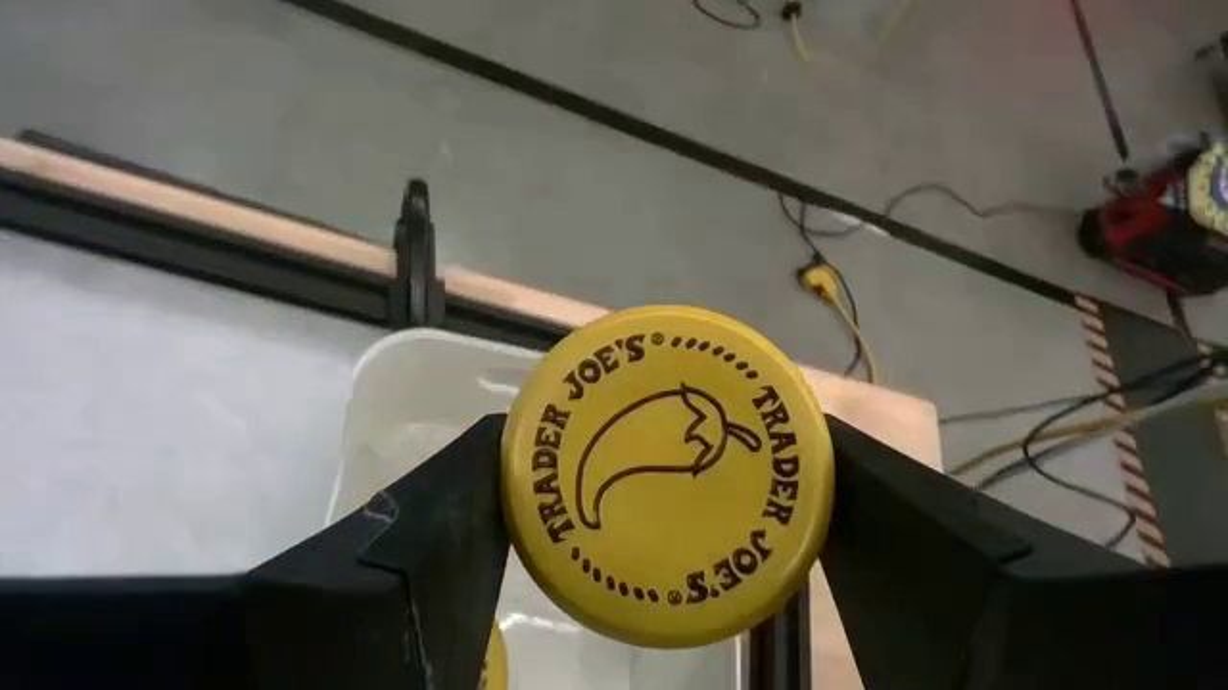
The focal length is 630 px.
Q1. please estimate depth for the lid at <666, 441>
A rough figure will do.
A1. It's 3 inches away.

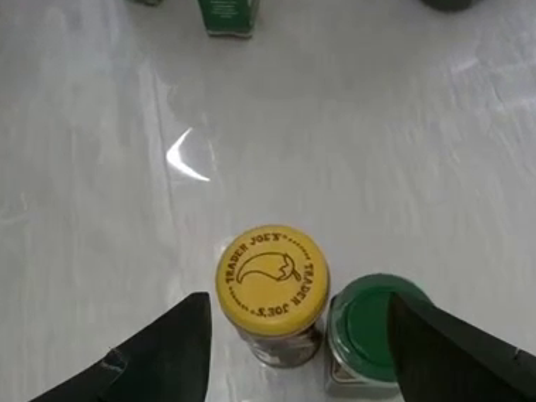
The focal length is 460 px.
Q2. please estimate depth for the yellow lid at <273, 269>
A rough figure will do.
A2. It's 8 inches away.

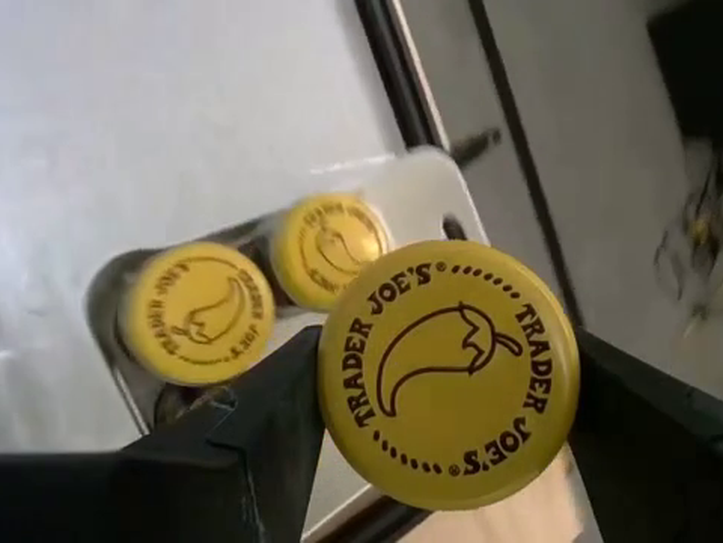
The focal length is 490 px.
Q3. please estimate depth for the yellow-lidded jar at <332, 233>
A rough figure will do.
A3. It's 8 inches away.

